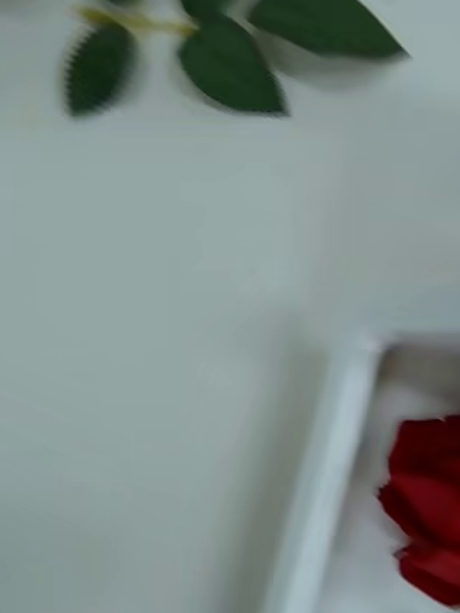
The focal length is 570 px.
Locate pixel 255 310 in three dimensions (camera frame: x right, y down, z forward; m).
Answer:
(0.012, 0.002, 0.269)

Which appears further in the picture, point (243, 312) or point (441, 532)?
point (243, 312)

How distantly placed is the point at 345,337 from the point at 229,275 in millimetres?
62

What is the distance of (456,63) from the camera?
0.896 ft

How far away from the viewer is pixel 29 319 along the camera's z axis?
26.8cm

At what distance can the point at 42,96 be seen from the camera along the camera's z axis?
0.27m

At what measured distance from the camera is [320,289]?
0.27 metres

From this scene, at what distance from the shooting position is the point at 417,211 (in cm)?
27.1

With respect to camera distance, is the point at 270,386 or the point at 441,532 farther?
the point at 270,386

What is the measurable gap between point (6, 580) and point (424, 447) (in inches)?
7.97

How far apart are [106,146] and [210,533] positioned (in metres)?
0.19

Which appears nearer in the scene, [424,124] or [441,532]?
[441,532]

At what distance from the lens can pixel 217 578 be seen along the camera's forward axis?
26.4 cm

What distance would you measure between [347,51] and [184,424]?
18.7cm

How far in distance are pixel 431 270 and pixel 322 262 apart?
52 millimetres

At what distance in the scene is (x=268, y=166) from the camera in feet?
0.89

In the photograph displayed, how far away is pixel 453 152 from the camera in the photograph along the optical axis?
0.891ft

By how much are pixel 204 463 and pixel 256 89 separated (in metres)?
0.17

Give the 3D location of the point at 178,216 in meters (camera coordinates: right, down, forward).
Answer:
(-0.024, -0.041, 0.270)

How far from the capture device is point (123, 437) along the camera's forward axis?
0.873 feet

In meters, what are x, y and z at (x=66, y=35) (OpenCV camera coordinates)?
(-0.075, -0.123, 0.272)
